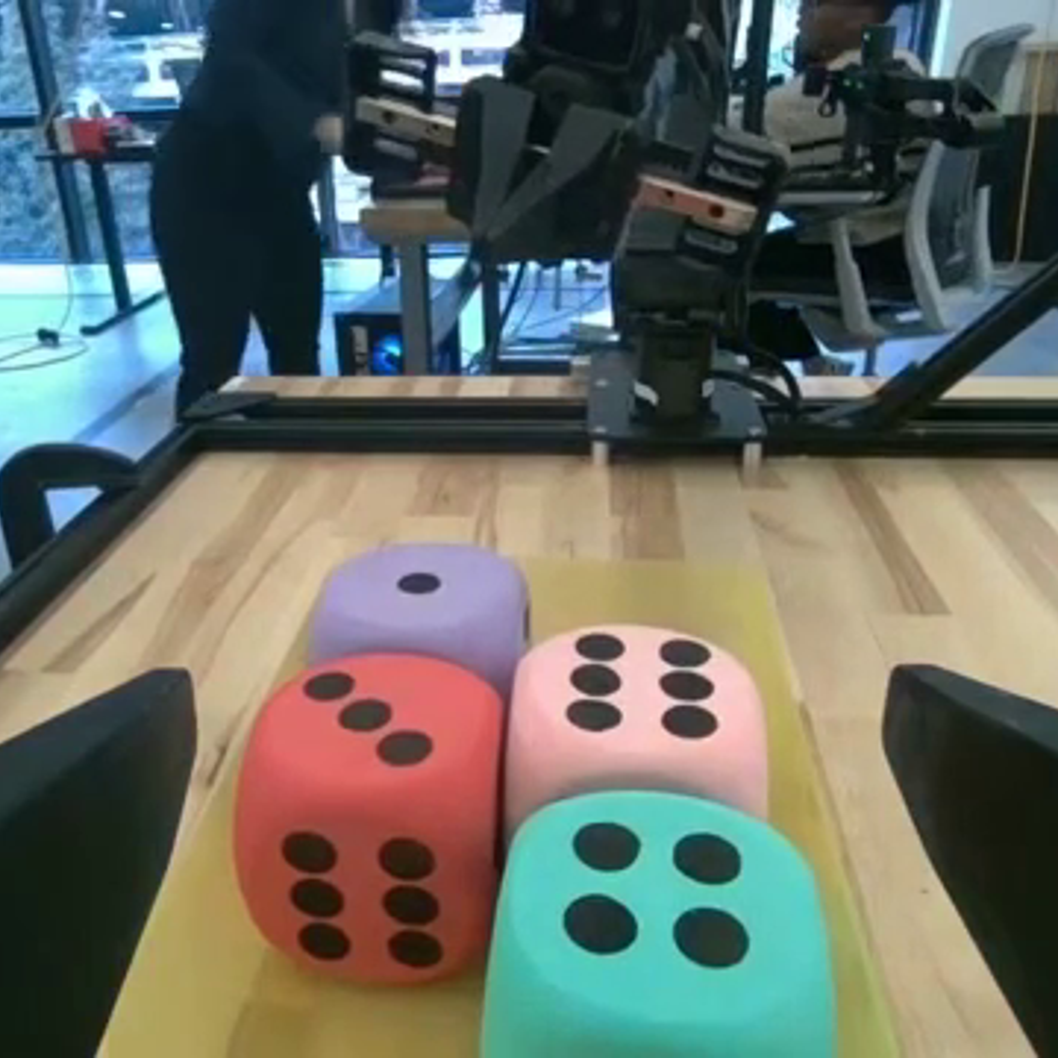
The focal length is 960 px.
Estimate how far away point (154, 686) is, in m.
0.099
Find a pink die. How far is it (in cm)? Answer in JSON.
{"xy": [633, 715], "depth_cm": 29.7}
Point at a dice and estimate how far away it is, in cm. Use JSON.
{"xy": [659, 959], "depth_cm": 21.5}
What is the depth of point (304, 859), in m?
0.280
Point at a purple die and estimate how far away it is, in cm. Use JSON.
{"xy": [424, 601], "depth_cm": 36.5}
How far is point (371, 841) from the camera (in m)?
0.274
